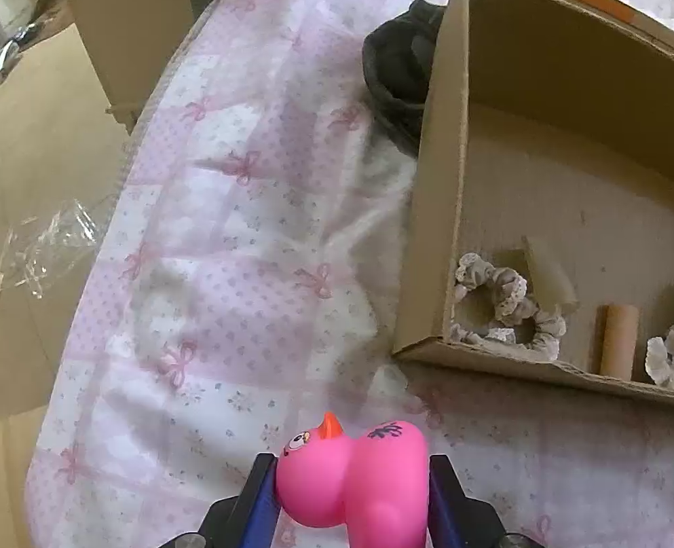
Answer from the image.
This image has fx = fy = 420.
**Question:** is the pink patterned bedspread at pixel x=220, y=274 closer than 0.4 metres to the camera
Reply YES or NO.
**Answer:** YES

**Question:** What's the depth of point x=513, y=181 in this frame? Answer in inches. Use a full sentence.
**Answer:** The z-distance from the camera to point x=513, y=181 is 9.4 inches.

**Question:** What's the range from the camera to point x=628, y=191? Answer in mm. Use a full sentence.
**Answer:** Point x=628, y=191 is at a depth of 241 millimetres.

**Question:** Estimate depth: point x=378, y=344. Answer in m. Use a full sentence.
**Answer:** Point x=378, y=344 is at a depth of 0.200 metres.

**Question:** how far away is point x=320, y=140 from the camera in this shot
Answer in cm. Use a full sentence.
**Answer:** From the viewpoint of this photo, point x=320, y=140 is 27.2 centimetres away.

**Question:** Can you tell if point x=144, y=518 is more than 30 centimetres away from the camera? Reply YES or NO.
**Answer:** NO

